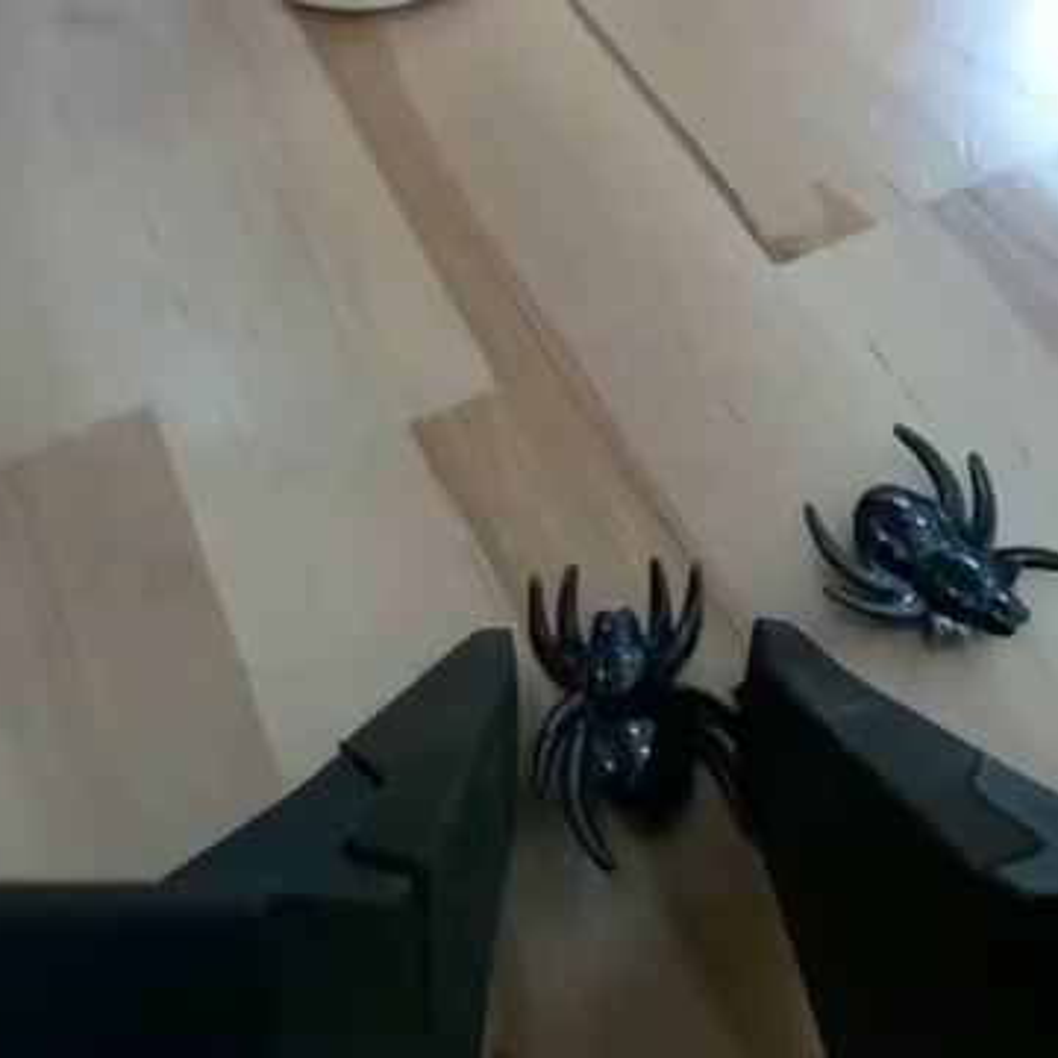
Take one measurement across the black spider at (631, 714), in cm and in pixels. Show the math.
Physical size ≈ 1.9 cm
Edge pixels: (544, 720), (723, 708)
Size in the image = sqrt((723 - 544)^2 + (720 - 708)^2) = 179 px
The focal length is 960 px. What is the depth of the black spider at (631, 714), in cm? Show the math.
Distance from the camera = focal length * physical size / size in the image = 960 * 1.9 / 179 = 10.2 cm
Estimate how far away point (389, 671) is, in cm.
10.8
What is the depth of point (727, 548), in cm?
11.3
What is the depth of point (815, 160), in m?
0.139
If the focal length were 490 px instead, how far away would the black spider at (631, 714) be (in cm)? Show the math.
Distance from the camera = focal length * physical size / size in the image = 490 * 1.9 / 179 = 5.2 cm
